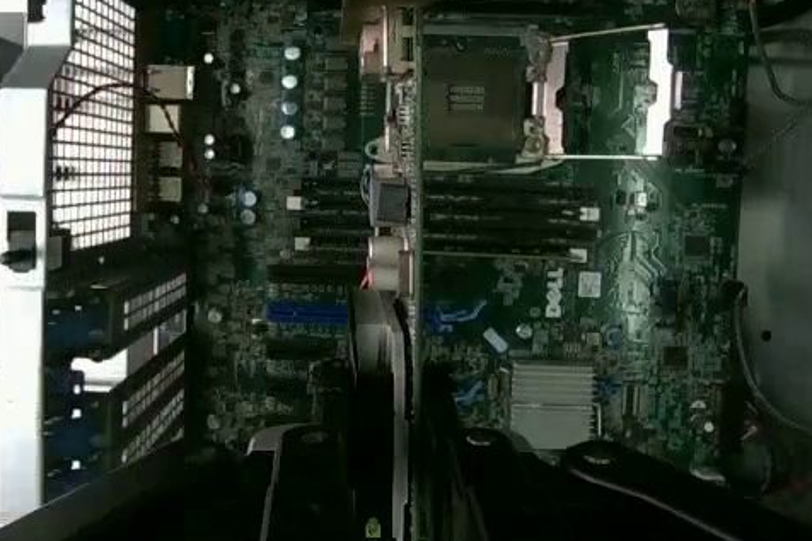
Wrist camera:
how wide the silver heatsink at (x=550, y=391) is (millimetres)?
43 mm

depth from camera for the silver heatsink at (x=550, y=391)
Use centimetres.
34.6 cm

